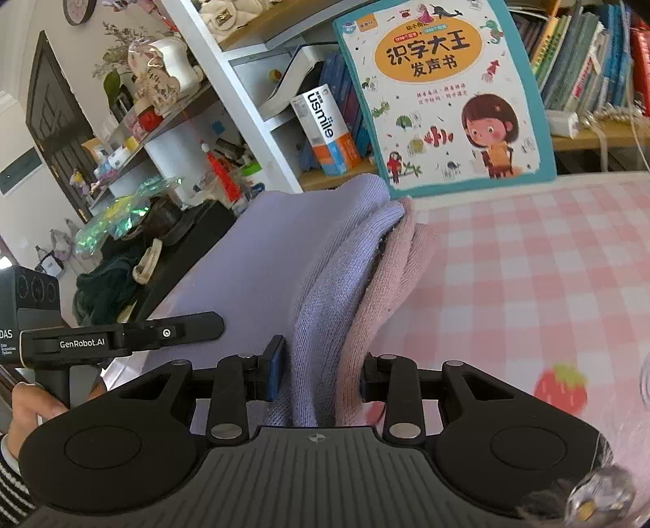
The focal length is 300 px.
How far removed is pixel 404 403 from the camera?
67 mm

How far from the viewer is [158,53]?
378mm

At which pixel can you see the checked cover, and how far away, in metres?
(528,284), 0.199 metres

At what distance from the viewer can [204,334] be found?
0.164 metres

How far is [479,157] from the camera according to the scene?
1.039ft

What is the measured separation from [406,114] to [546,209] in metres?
0.212

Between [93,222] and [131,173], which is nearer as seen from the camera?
[93,222]

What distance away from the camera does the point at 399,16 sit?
11.05 inches

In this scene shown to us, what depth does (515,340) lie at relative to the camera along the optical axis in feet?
0.566

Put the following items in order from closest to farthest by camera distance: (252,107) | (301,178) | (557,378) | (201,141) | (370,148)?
(557,378) → (252,107) → (370,148) → (301,178) → (201,141)

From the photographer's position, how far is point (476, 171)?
327 millimetres

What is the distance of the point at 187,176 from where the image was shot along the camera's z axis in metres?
0.788

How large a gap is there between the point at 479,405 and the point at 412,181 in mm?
369

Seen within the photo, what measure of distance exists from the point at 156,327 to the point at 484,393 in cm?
16.3

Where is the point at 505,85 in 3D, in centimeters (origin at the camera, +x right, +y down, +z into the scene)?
(22.7, -22.1, 25.8)

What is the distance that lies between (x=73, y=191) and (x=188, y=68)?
2.131 metres

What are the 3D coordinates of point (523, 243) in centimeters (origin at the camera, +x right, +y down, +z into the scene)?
(19.2, -2.6, 23.3)

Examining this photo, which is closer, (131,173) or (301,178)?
(301,178)
